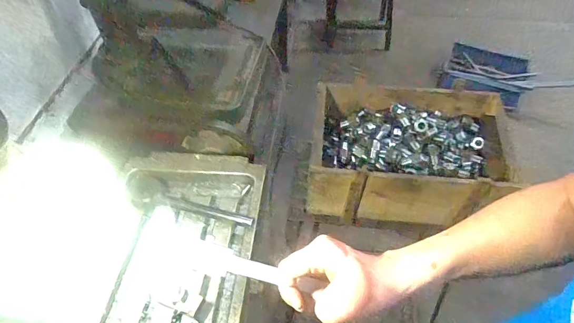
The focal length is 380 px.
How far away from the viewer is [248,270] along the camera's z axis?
353 millimetres

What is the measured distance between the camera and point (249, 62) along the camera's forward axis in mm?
1194

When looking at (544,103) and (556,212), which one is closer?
(556,212)

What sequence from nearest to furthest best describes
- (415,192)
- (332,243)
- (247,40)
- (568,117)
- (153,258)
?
(332,243), (153,258), (415,192), (568,117), (247,40)

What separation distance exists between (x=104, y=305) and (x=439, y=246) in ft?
1.409

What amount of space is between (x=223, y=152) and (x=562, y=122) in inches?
25.92

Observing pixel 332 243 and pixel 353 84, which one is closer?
pixel 332 243

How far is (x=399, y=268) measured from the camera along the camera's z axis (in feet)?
1.178

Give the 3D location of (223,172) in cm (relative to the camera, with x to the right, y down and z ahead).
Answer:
(-10.6, 1.9, 63.6)

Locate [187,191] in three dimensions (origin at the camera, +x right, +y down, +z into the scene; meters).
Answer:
(-0.169, 0.051, 0.645)

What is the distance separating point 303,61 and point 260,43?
176 mm

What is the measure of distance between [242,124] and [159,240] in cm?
54.7

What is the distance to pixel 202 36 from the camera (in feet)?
3.749

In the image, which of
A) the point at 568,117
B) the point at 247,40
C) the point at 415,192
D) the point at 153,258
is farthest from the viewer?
the point at 247,40

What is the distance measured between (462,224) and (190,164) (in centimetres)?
43.4

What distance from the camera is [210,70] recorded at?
3.906 feet

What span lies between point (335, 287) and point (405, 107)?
52.5cm

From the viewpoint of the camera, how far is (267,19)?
1251 millimetres

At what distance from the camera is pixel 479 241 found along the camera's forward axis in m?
0.364

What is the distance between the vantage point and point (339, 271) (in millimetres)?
338

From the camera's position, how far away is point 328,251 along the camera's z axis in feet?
1.139

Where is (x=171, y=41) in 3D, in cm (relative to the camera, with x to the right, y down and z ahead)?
(-34.5, -35.9, 113.9)

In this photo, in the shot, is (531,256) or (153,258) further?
(153,258)
